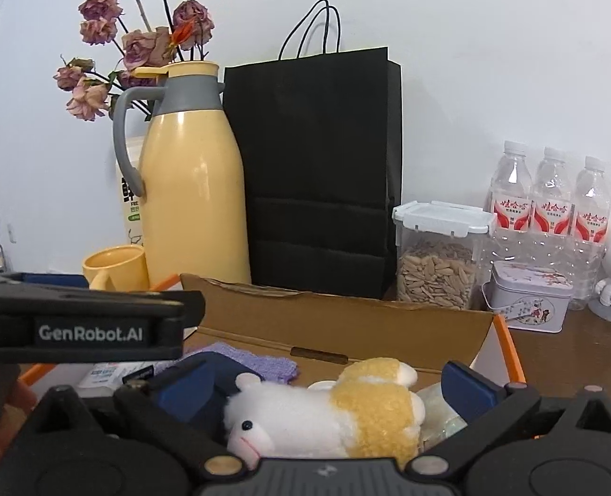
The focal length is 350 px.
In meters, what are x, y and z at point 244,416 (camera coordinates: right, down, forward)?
(-0.036, 0.096, 0.183)

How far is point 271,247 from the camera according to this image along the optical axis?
51.4 cm

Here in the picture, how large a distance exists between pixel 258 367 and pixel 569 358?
34.4cm

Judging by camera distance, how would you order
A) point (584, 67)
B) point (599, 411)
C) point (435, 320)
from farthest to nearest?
point (584, 67), point (435, 320), point (599, 411)

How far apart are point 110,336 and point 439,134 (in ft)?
1.640

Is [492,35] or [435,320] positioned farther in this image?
[492,35]

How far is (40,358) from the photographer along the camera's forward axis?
0.084 m

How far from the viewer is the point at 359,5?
46.1 centimetres

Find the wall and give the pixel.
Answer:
(516, 57)

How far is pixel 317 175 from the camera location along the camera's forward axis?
1.501ft

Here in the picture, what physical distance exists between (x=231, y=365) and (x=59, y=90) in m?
1.066

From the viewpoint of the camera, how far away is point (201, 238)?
40.0cm

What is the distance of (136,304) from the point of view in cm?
11.3

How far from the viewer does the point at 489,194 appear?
471mm

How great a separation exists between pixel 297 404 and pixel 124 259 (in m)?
0.395

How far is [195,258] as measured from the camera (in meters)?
0.402

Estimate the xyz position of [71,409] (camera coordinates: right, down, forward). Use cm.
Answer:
(-5.9, 3.8, 6.6)

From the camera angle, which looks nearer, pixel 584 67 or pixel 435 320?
pixel 435 320
